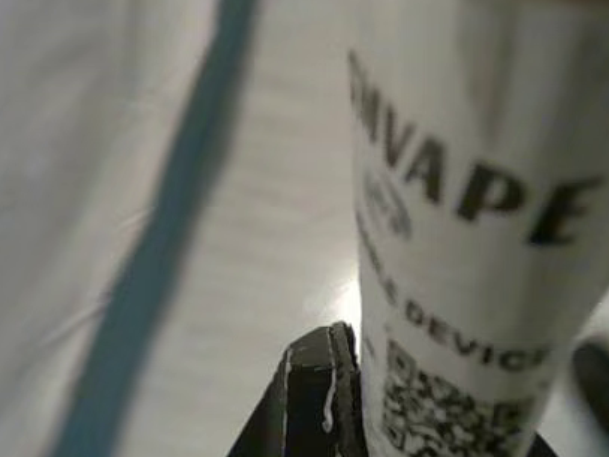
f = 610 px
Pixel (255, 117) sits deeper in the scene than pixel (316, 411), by 74.1 cm.
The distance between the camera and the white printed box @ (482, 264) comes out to 4.5 cm.
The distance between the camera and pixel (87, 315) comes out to 49.4 cm.
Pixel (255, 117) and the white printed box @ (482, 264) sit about 78.2 cm from each other.
